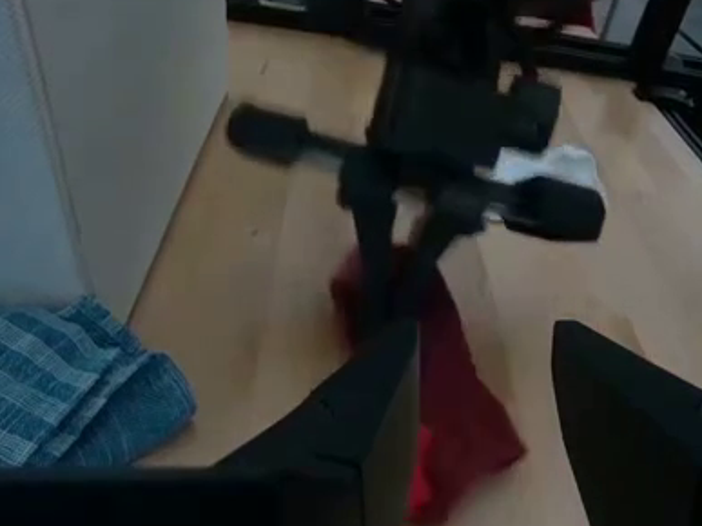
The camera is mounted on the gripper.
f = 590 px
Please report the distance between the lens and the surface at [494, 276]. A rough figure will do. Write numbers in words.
Thirty-seven centimetres.

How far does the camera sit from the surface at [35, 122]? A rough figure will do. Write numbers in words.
Twenty-one centimetres.

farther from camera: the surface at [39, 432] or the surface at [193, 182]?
The surface at [193, 182].

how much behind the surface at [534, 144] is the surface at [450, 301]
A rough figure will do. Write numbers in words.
Ten centimetres.

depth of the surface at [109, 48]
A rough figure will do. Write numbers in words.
Twenty-five centimetres.

